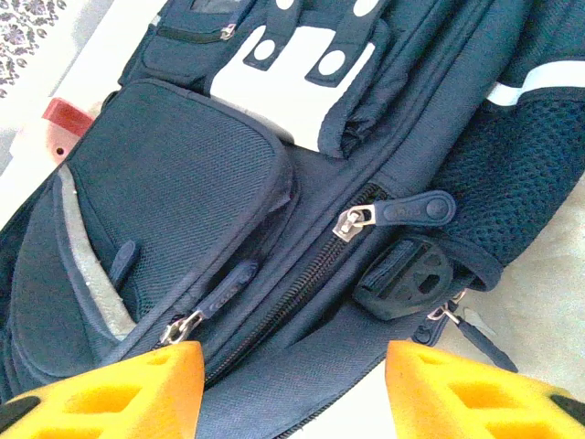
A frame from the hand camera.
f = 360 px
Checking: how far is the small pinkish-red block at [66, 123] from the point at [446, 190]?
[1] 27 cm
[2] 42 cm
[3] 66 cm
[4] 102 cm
2
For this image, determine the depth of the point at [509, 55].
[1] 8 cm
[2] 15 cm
2
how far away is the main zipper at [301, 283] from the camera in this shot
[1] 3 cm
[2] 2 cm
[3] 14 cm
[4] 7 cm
3
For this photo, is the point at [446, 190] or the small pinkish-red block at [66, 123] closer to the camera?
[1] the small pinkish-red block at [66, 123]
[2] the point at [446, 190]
2
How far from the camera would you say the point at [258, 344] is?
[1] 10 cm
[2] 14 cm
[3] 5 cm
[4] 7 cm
2
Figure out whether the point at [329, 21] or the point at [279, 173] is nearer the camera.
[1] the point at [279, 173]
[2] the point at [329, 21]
1
